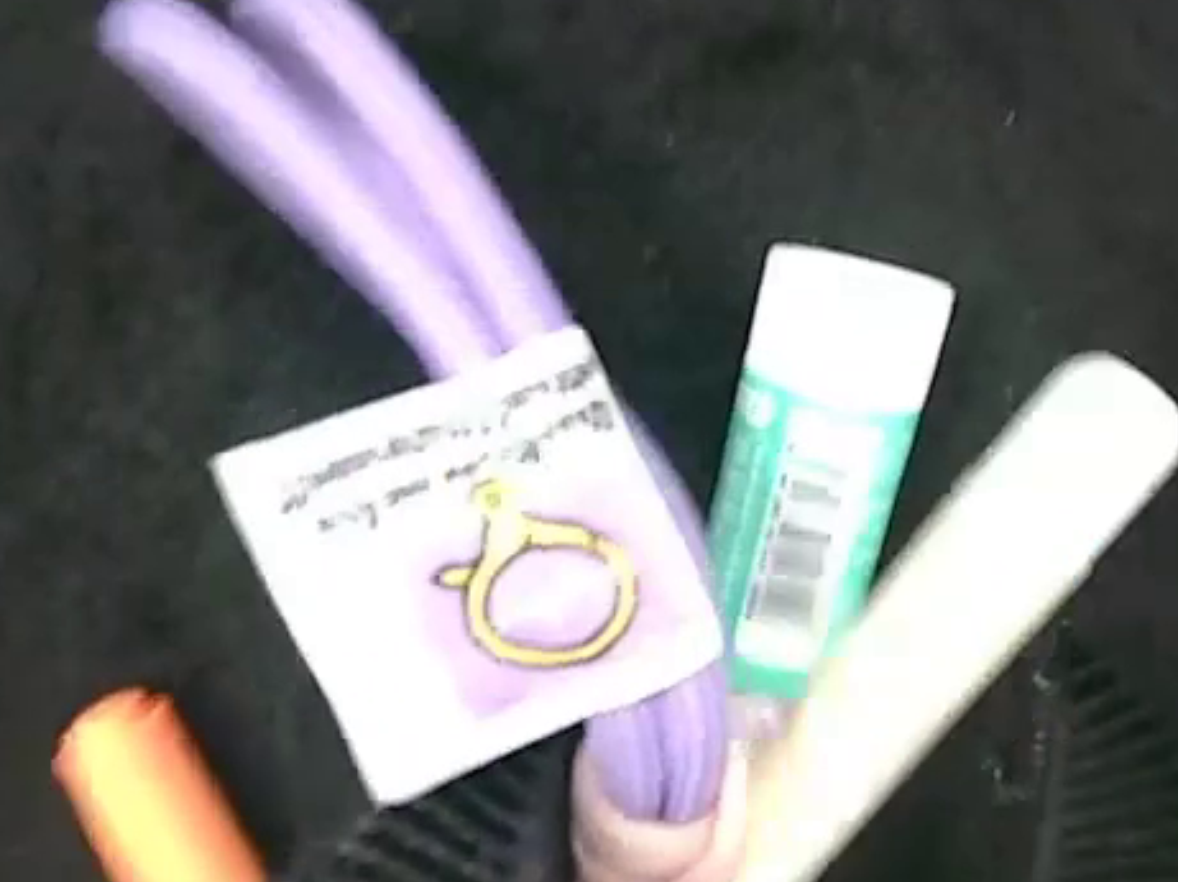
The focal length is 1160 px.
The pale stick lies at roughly 14 cm from the camera.
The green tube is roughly 2 cm across.
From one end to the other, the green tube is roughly 5 cm.
